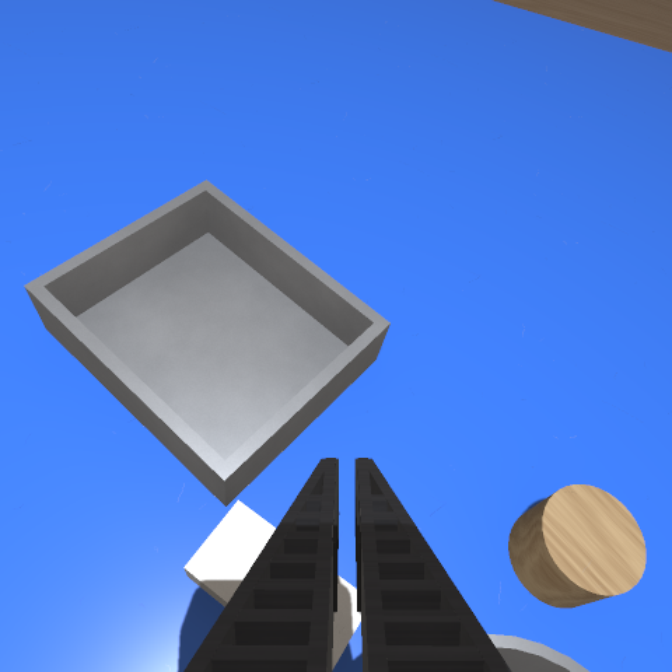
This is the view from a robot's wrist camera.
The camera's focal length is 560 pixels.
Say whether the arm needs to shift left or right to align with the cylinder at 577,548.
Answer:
Right.
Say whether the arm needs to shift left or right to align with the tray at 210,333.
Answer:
Left.
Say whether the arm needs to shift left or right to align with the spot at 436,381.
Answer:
Right.
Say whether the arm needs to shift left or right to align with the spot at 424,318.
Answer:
Right.
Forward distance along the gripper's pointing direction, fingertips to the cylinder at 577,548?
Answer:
10.0 cm.
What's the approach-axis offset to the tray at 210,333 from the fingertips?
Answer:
19.0 cm.
